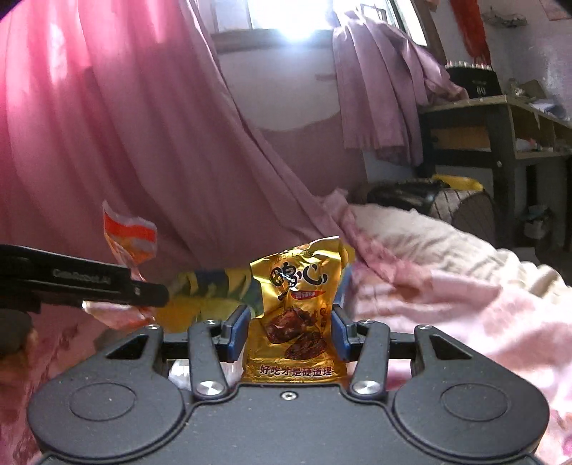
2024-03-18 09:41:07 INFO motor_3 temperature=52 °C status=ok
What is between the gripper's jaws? A shiny gold packet with Chinese writing on it is between the jaws.
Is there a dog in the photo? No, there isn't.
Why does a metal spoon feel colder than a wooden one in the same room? Metal conducts heat away from your hand faster than wood does.
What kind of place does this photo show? It shows an indoor room with a bed covered in pink bedding and pink curtains hanging around it.
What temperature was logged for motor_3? 52 °C
Find the depth of the spot at (296, 314). Roughly is fine. Tell me briefly. Roughly 140 millimetres.
